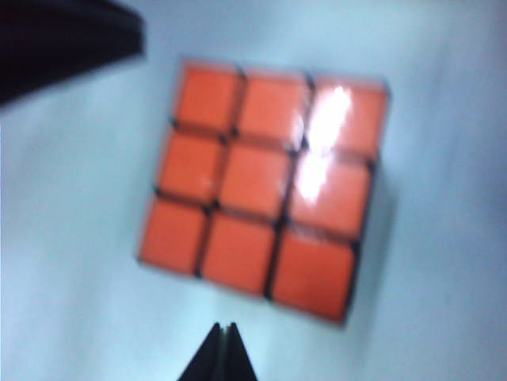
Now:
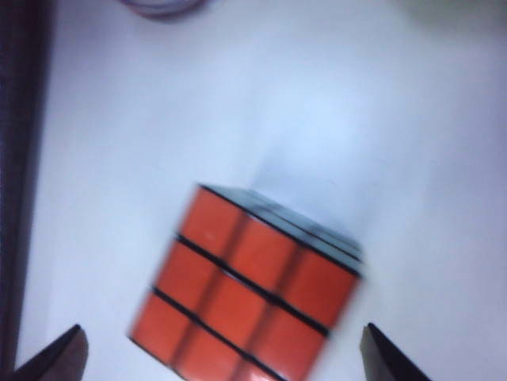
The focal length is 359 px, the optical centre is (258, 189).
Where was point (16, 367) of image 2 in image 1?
out of view
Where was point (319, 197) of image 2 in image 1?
hidden
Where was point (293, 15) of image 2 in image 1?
out of view
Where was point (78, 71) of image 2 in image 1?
out of view
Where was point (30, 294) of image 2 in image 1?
out of view
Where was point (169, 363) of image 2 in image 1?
moved
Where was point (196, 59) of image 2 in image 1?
out of view
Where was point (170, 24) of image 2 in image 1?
out of view
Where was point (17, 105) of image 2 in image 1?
out of view
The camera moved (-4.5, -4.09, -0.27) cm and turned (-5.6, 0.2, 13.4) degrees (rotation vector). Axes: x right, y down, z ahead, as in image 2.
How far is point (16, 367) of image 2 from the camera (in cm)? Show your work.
In image 1: out of view, so can't triangulate
Estimated depth ≈ 20.7 cm
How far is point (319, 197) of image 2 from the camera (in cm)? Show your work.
In image 1: hidden, so can't triangulate
Estimated depth ≈ 16.2 cm
